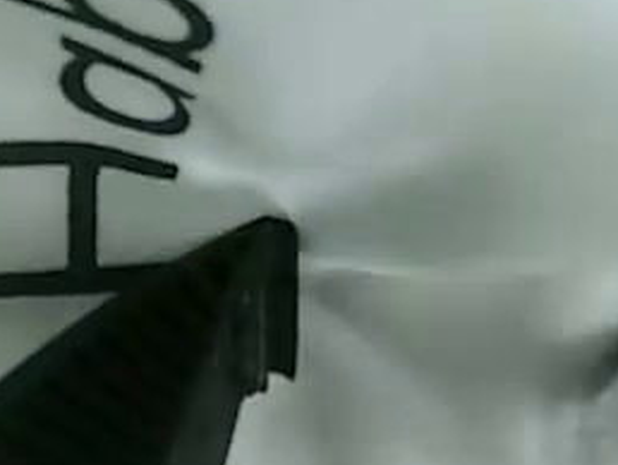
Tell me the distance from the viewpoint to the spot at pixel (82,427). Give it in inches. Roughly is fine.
Approximately 4 inches.
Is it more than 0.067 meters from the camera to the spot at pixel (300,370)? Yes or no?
Yes.
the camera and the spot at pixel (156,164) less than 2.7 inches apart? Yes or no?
No.
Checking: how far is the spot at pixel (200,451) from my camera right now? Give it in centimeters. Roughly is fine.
11 centimeters, roughly.
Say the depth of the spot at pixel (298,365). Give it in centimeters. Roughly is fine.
Around 14 centimeters.
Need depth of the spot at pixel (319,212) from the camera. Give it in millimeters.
Estimated at 127 millimeters.
